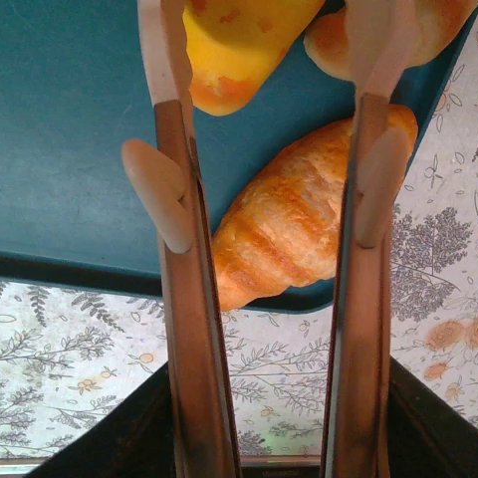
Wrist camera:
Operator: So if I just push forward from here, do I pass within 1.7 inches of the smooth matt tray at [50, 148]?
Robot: No
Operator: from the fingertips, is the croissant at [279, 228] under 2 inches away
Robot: No
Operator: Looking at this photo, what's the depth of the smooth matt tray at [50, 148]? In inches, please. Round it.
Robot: 7
